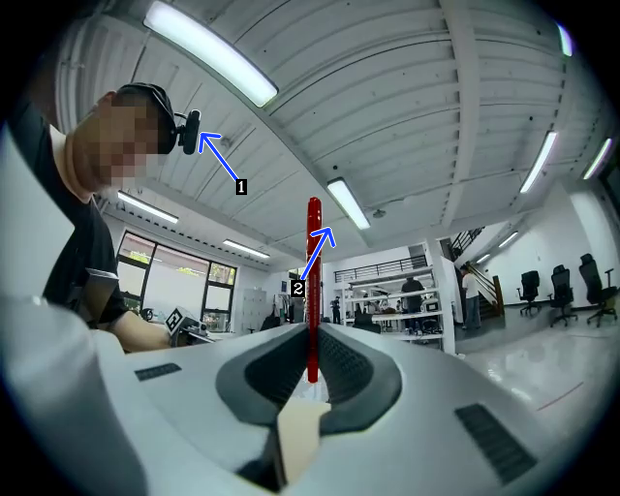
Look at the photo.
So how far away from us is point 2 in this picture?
3.0 meters
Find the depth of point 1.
1.1 meters
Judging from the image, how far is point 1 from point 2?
2.6 meters
